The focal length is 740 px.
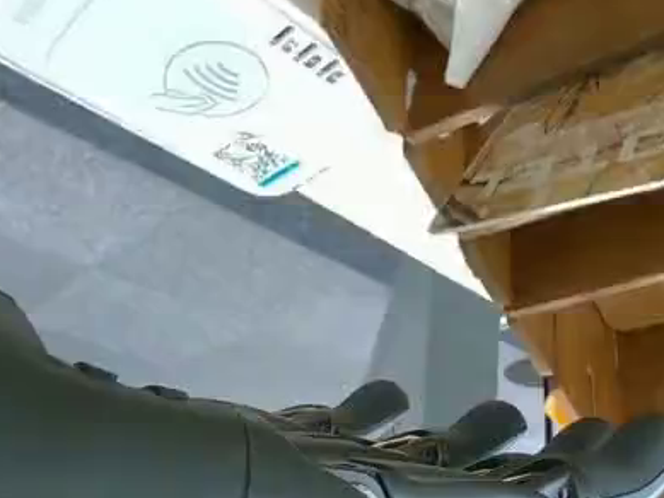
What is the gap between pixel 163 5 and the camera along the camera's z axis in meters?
0.20

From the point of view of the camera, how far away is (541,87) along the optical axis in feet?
0.45

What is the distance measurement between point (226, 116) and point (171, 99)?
0.053 feet

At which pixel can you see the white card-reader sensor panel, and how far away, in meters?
(166,62), 0.220 meters

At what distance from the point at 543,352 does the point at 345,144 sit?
9.8 cm

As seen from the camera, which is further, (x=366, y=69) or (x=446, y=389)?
(x=446, y=389)

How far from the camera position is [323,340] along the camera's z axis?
2.50 m

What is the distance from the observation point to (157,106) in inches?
9.29

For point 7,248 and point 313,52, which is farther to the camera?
point 7,248

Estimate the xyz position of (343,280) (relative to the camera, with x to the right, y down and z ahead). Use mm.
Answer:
(42, 90, 2108)

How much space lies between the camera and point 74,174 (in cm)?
172.6

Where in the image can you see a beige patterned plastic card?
[644, 113]

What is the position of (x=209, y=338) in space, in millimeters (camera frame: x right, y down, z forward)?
(-391, 298, 2549)

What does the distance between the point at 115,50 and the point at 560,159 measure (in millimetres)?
147

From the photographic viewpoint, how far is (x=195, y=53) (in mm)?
216

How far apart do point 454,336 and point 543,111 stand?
1318 millimetres

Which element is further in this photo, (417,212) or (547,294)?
(417,212)

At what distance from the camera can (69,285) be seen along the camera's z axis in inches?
87.97

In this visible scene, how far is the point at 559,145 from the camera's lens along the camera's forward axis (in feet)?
0.38
